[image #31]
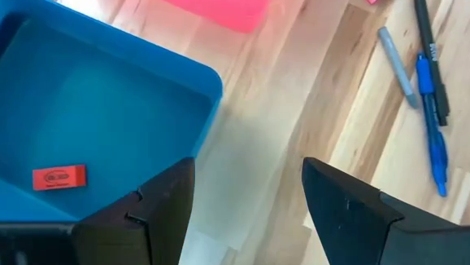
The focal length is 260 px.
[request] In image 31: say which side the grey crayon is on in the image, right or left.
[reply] right
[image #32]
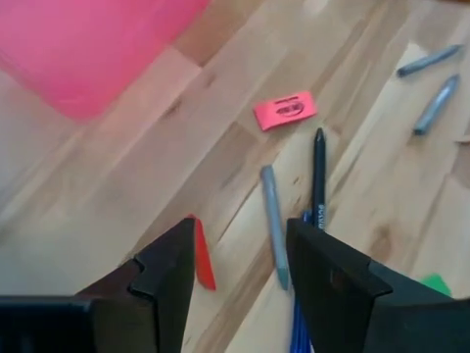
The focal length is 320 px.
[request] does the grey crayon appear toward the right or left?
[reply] right
